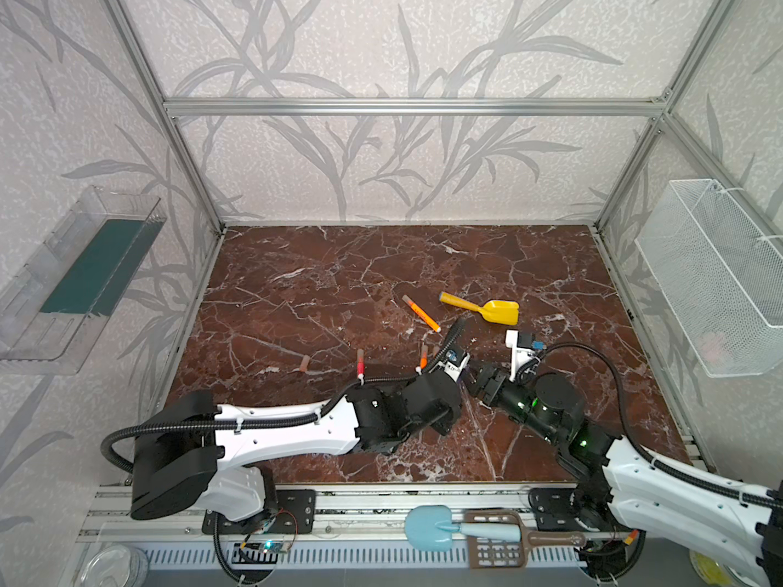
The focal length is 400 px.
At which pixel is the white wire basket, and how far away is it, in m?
(738, 303), 0.646 m
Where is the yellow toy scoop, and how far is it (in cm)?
(498, 311), 103.5 cm
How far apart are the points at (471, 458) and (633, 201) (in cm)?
83.7
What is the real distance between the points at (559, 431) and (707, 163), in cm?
64.3
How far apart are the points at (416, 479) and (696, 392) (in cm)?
65.8
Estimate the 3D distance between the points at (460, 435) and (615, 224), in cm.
81.1
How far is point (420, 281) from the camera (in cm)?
110.4
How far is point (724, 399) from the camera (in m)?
0.829
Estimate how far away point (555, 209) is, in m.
1.255
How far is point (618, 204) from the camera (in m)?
1.181
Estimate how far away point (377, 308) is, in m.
1.048
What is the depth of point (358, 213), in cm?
125.7
